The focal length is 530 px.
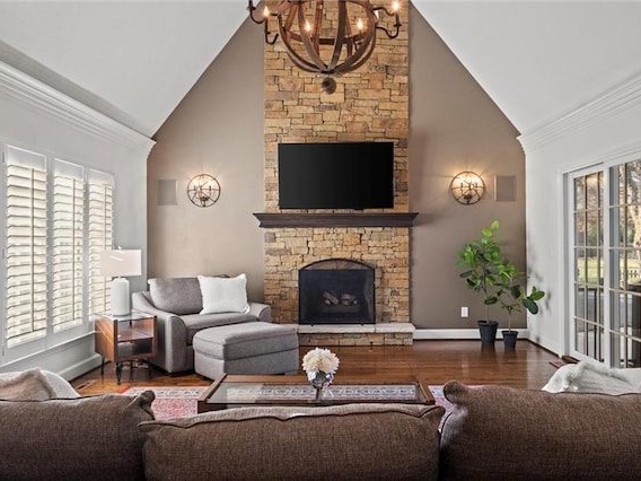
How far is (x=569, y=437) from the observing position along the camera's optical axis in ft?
3.60

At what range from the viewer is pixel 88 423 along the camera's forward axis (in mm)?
1129

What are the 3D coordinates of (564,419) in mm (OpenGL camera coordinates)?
(522, -382, -1118)

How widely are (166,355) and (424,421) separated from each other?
4065mm

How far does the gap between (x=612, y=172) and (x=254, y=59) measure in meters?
4.22

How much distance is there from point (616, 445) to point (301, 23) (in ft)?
8.12

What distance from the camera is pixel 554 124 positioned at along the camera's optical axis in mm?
5472

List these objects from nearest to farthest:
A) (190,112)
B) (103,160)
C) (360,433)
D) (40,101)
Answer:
(360,433) → (40,101) → (103,160) → (190,112)

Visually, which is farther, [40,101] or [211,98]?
[211,98]

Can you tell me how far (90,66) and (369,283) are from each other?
371 centimetres

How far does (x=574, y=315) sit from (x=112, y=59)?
5.06 metres

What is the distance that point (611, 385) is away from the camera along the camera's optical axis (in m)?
1.50

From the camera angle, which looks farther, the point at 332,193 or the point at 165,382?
the point at 332,193

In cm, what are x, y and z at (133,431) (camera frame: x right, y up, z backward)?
(-40, -41, -114)

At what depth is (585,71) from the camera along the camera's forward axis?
452 cm

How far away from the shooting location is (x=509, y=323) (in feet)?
20.2

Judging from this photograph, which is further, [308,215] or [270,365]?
[308,215]

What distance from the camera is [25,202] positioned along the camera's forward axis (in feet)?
13.3

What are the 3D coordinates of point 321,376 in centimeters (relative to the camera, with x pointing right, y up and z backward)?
(0, -79, -308)

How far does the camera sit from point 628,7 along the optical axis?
3.68 metres

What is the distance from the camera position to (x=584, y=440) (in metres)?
1.09

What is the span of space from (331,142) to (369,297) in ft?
6.28

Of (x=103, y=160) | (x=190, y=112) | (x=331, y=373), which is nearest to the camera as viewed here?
(x=331, y=373)
